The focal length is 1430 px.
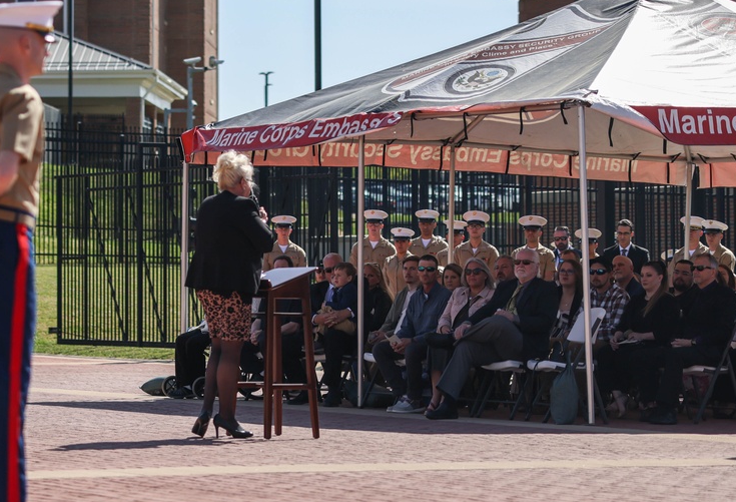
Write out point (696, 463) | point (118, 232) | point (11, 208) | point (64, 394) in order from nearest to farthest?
point (11, 208) → point (696, 463) → point (64, 394) → point (118, 232)

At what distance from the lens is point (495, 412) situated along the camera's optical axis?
539 inches

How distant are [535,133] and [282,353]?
4.97m

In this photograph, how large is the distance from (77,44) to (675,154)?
4208 centimetres

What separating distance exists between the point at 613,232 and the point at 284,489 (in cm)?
1702

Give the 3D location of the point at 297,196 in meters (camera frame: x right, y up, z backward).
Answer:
(-1.00, 0.77, -20.36)

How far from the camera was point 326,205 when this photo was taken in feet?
66.7

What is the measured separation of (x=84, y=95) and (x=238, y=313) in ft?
150

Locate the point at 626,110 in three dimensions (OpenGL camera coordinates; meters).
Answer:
(2.14, 1.16, -11.95)

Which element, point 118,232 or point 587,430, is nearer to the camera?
point 587,430

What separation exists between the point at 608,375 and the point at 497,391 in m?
1.13

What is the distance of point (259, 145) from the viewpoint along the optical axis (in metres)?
13.7

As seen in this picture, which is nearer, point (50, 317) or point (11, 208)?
point (11, 208)

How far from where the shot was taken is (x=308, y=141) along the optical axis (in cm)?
1319

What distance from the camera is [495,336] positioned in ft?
41.9

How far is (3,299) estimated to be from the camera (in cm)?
587

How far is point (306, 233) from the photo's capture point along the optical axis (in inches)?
1013

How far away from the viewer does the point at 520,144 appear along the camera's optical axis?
17.4 m

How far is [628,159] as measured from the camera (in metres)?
18.2

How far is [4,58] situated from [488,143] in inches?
469

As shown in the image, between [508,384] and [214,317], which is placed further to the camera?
[508,384]

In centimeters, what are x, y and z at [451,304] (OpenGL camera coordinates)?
(79, -50, -1361)

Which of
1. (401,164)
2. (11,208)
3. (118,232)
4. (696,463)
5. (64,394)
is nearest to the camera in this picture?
(11,208)
